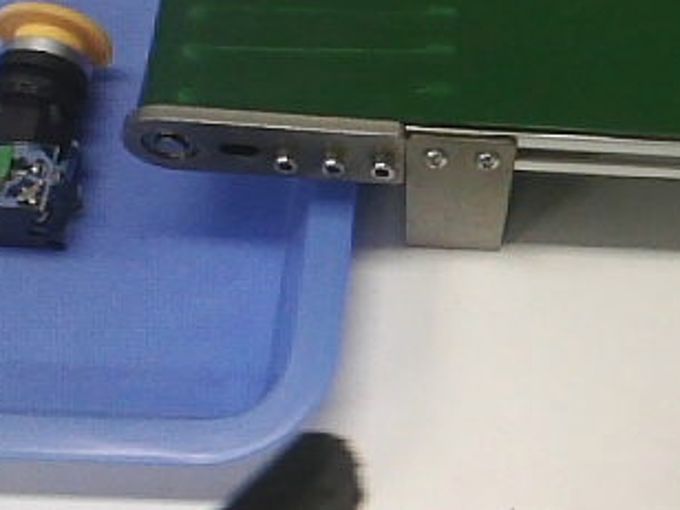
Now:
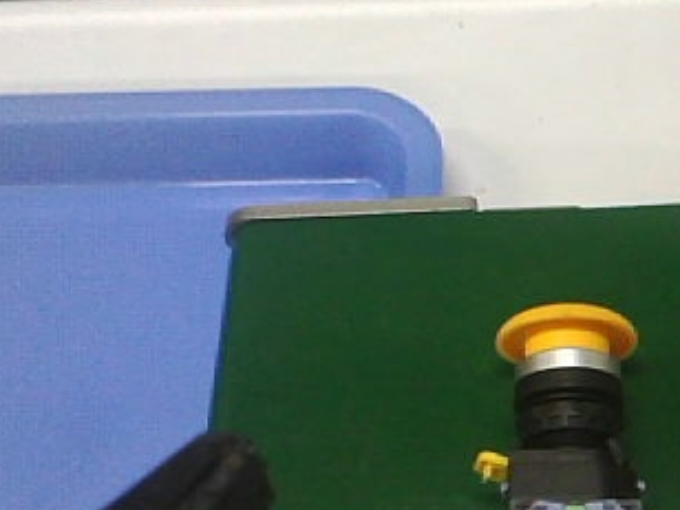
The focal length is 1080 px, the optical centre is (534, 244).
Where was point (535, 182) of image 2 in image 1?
out of view
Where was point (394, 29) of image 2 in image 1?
out of view
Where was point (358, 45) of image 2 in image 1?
out of view
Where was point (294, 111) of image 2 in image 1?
out of view
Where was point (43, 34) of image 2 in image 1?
out of view
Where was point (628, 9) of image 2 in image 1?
out of view
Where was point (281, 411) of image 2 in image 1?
out of view
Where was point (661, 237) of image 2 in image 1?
out of view
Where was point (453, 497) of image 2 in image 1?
out of view
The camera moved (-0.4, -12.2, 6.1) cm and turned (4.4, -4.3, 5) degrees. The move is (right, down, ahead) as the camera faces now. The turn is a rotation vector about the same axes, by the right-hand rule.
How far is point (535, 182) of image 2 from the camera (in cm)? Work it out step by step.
In image 1: out of view, so can't triangulate
Depth: about 43.1 cm
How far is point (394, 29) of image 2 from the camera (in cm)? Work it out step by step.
In image 1: out of view, so can't triangulate
Depth: about 47.7 cm
